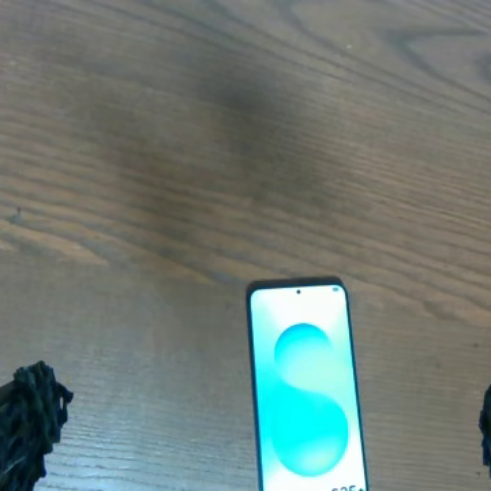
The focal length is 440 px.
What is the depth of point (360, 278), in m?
0.346
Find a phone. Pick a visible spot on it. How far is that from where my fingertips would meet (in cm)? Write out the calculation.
Where the fingertips would meet: at (267, 402), depth ≈ 9.5 cm
Phone: at (303, 366), depth ≈ 31.2 cm
Ahead = object depth - fingertip depth = 31.2 - 9.5 = 21.7 cm
Right of the fingertips ≈ 2.3 cm
Down from the fingertips ≈ 5.1 cm
Distance = √(ahead² + right² + down²) = √(21.7² + 2.3² + 5.1²) = 22.4 cm
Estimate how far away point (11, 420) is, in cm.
8.2
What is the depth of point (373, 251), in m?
0.354
